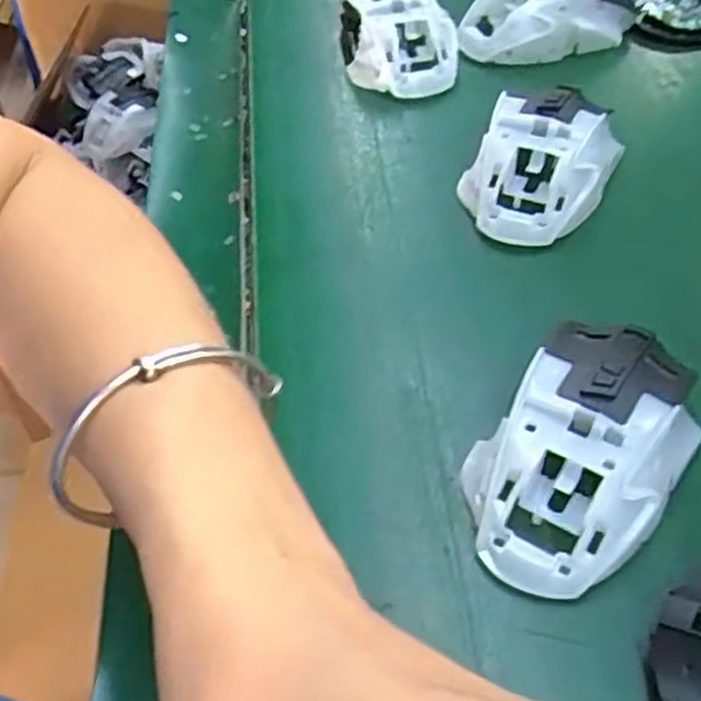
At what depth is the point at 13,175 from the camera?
0.26 m

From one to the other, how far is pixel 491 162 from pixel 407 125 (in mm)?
84

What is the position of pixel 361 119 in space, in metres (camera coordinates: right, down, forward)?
(0.006, -0.133, 0.445)

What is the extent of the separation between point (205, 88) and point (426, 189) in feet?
0.54

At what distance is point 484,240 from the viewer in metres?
0.37

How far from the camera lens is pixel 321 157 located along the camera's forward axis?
42.1 cm

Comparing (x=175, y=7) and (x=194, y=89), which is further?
(x=175, y=7)

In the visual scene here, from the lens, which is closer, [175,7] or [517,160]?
[517,160]

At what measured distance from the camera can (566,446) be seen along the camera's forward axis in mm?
264

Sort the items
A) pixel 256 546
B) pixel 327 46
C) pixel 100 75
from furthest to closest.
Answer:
pixel 100 75
pixel 327 46
pixel 256 546

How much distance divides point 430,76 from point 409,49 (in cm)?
2.4

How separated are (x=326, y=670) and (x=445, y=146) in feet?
1.11

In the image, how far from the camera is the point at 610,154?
381mm

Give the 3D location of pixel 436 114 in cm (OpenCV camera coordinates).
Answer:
(4.9, -13.4, 44.0)

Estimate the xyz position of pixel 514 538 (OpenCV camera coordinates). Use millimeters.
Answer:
(55, 64, 261)

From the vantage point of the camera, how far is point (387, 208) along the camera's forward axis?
0.40 metres

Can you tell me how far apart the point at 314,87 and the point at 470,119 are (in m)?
0.11

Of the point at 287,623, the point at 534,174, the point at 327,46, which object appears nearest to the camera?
the point at 287,623

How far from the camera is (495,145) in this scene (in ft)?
1.23

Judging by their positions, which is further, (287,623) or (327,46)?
(327,46)

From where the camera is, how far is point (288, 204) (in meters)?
0.41

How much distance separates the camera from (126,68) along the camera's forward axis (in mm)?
943

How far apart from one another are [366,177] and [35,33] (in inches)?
32.05
